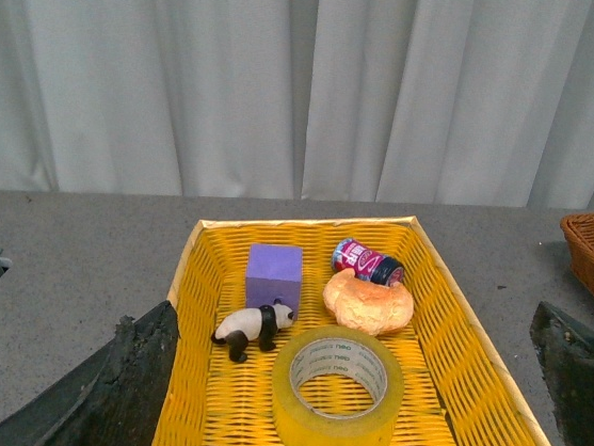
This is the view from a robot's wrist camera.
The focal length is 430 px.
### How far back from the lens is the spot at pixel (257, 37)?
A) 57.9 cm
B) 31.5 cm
A)

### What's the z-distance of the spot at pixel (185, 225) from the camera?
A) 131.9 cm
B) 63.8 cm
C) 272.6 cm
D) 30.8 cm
B)

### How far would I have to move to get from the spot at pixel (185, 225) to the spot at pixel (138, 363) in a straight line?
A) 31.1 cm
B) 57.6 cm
B)

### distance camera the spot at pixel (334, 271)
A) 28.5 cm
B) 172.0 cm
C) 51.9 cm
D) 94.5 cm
C)

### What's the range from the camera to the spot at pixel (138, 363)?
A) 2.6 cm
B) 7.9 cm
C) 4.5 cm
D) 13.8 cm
B)

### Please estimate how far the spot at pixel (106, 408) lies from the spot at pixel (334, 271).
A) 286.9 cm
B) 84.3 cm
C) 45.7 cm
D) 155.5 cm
C)

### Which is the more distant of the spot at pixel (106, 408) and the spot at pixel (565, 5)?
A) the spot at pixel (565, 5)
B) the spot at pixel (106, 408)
A)

